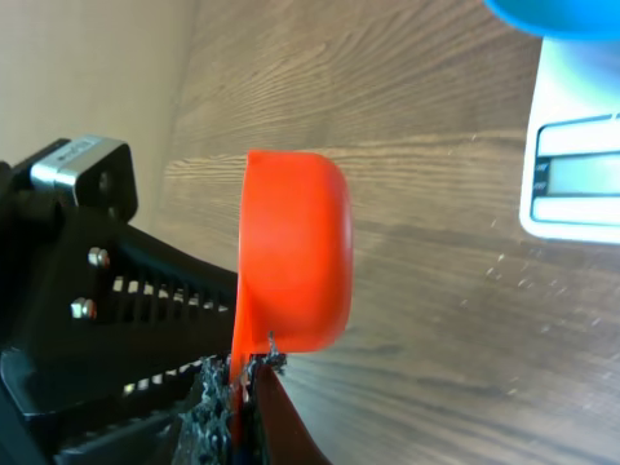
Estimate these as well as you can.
| the orange scoop seen at (296, 221) horizontal offset from tool tip | 0.012 m right |
| tool-frame up/down offset to the orange scoop seen at (296, 221) | 0.030 m up |
| left-right and up-down from the gripper axis to the scale seen at (594, 149) | 0.178 m right; 0.020 m up |
